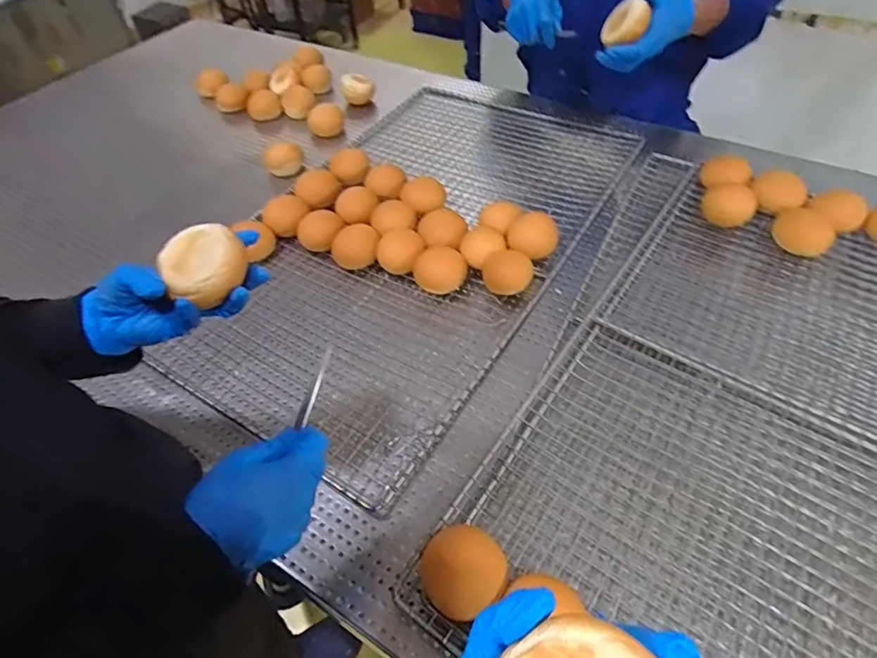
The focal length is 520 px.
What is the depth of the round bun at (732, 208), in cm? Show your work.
Opposite edges: (699, 205), (757, 205)
True size ≈ 9.2 cm
Apparent size = 757 − 699 = 58 px
Depth = focal length × true size / apparent size = 520 × 9.2 / 58 = 82.5 cm
